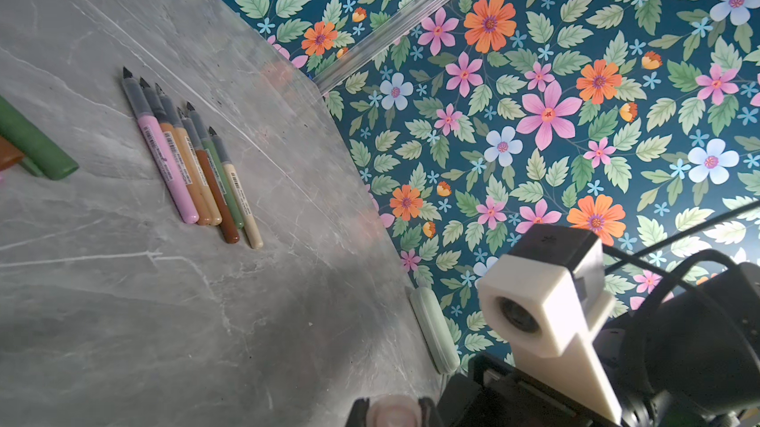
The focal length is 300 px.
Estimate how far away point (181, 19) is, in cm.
34.2
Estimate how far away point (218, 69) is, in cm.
36.4
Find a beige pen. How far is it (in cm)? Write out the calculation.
Position in the image: (251, 228)
Opposite edges: (216, 133), (258, 248)
Size in pixels = √((258 - 216)² + (248 - 133)²) = 122 px
True size ≈ 11.5 cm
Depth = focal length × true size / size in pixels = 300 × 11.5 / 122 = 28.3 cm
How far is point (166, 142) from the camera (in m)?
0.23
